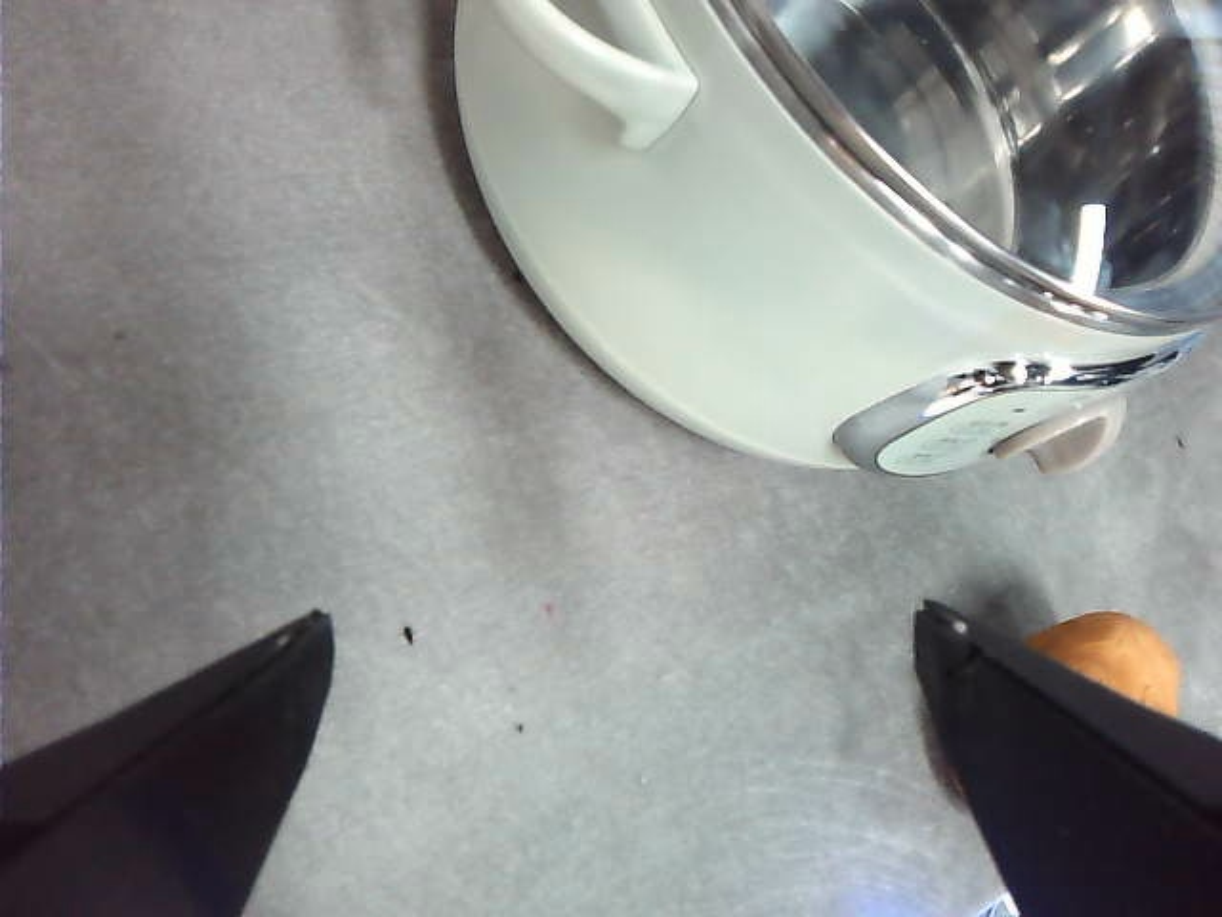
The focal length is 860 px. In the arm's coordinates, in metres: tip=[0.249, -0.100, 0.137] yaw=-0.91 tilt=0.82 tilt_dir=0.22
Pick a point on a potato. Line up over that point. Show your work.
Potato: pixel (1098, 658)
Where the gripper would land: (430, 710)
Gap right in the image ≈ 0.230 m
Gap up in the image ≈ 0.022 m
Image right, in the arm's axes = (cos(yaw), sin(yaw)) = (cos(-0.91), sin(-0.91)) = (0.614, -0.790)
Image up, in the arm's axes = (-sin(yaw), cos(yaw)) = (0.790, 0.614)
Move = gap right × image right + gap up × image up = 0.230 × (0.614, -0.790) + 0.022 × (0.790, 0.614) = (0.159, -0.168) m
Goal = tip + move = (0.249, -0.100) + (0.159, -0.168) = (0.408, -0.268) m
Distance to move = √(0.159² + (-0.168)²) = 0.231 m
Already lined up (within 0.02 m)? 0.231 ≥ 0.02, so no
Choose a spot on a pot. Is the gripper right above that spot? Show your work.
Pot: pixel (726, 285)
Where the gripper would land: (430, 710)
Gap right in the image ≈ 0.046 m
Gap up in the image ≈ 0.096 m
Image right, in the arm's axes = (cos(yaw), sin(yaw)) = (cos(-0.91), sin(-0.91)) = (0.614, -0.790)
Image up, in the arm's axes = (-sin(yaw), cos(yaw)) = (0.790, 0.614)
Move = gap right × image right + gap up × image up = 0.046 × (0.614, -0.790) + 0.096 × (0.790, 0.614) = (0.104, 0.023) m
Goal = tip + move = (0.249, -0.100) + (0.104, 0.023) = (0.353, -0.077) m
Distance to move = √(0.104² + 0.023²) = 0.107 m
Lined up (within 0.02 m)? 0.107 ≥ 0.02, so no
